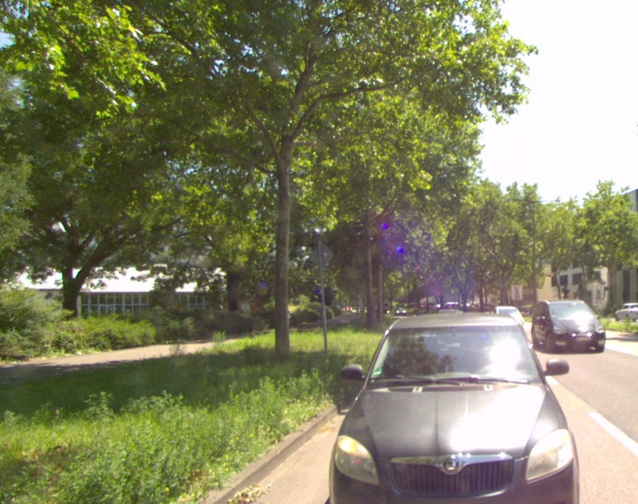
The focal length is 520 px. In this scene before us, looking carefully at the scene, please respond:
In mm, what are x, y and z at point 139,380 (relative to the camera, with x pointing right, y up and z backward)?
(-3550, -2778, -12298)

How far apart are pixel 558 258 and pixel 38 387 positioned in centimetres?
6085

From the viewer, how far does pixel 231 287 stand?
40.8 meters

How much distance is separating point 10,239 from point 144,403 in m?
11.8

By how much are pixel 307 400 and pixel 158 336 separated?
1656 cm

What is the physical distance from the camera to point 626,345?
1735 cm

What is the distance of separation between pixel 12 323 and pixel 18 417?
10409 mm

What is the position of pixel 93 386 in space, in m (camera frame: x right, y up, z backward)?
(-4.09, -2.66, -11.48)

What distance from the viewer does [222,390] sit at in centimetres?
1026

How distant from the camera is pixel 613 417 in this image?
6.53 metres

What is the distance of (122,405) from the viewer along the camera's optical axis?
28.5 ft

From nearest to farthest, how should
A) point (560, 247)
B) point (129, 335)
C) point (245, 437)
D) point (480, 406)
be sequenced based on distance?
point (480, 406) → point (245, 437) → point (129, 335) → point (560, 247)

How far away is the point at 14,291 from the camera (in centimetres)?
1898

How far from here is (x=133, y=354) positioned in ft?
64.8

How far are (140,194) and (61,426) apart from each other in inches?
413

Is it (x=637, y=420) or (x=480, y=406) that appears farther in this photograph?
(x=637, y=420)

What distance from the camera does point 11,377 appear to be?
14366 mm

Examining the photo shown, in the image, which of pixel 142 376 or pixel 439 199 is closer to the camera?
pixel 142 376

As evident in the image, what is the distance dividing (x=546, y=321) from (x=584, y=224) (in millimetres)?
44555

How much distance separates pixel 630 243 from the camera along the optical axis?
49.8 m

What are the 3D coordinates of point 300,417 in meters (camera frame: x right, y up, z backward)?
(-0.18, -2.21, -7.14)

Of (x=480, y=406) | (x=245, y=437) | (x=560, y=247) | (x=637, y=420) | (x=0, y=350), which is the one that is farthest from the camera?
(x=560, y=247)

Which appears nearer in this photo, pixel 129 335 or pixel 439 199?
pixel 129 335
